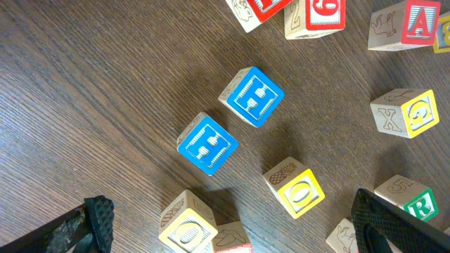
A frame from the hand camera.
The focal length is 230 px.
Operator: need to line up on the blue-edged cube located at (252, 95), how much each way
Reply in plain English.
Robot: Adjust 18 mm right and 25 mm up.
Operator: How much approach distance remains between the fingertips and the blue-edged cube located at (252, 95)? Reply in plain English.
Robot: Roughly 73 mm ahead of the tips.
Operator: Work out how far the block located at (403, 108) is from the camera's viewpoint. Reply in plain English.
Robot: About 176 mm from the camera.
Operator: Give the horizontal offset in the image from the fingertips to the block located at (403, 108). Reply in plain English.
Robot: 140 mm right to line up with the block located at (403, 108).
